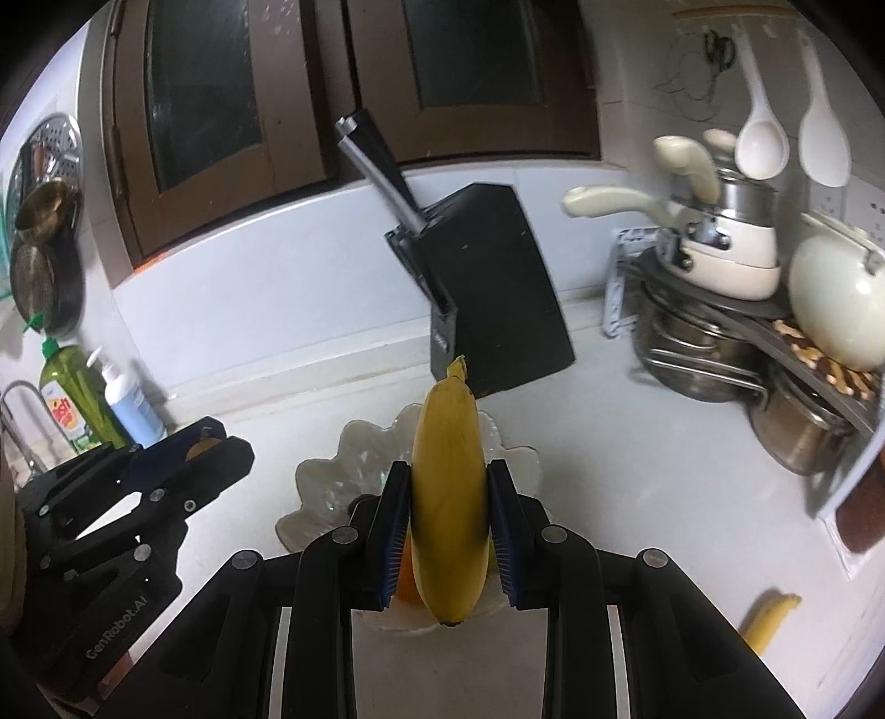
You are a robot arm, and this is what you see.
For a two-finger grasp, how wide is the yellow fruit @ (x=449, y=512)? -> Approximately 1.0 inches
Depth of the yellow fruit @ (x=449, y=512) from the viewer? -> Approximately 4.0 inches
